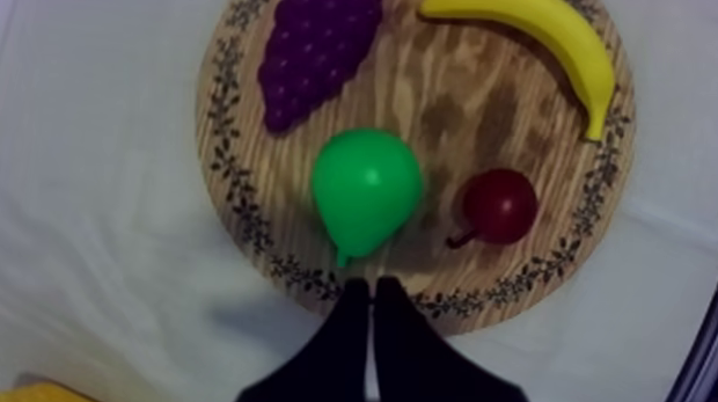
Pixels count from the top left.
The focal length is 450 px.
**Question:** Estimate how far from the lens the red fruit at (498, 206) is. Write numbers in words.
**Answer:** Twenty-eight centimetres.

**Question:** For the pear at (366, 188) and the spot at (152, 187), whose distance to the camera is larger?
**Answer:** The spot at (152, 187).

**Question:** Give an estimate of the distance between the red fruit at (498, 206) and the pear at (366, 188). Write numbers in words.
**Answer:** Nine centimetres.

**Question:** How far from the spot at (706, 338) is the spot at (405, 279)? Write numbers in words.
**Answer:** Thirty centimetres.

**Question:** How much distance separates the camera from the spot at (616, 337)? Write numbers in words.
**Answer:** Thirty-two centimetres.

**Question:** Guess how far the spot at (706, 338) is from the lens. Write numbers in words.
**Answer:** Thirty-one centimetres.

